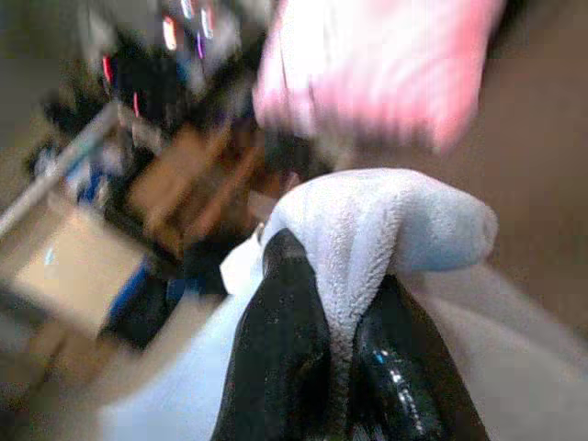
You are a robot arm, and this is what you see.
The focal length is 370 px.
### What's the range from the camera to the spot at pixel (x=379, y=26)? A rough figure will do.
13 in

### I'd like to know the distance between the spot at pixel (x=236, y=346) and the spot at pixel (x=450, y=84). A rough figure will do.
13 in

### Can you tell me whether the spot at pixel (x=357, y=288) or the spot at pixel (x=382, y=103) is closer to the camera?
the spot at pixel (x=357, y=288)

### I'd like the distance from the camera to the spot at pixel (x=297, y=278). A rough figure will do.
3 in

### Which has the lower depth value, the spot at pixel (x=236, y=346) or the spot at pixel (x=417, y=51)?
the spot at pixel (x=236, y=346)

### Find the depth of the spot at pixel (x=450, y=84). A rough figure will do.
13 in

### how far is the spot at pixel (x=417, y=51) from the spot at pixel (x=357, y=288) in real life
A rough figure will do.
13 in

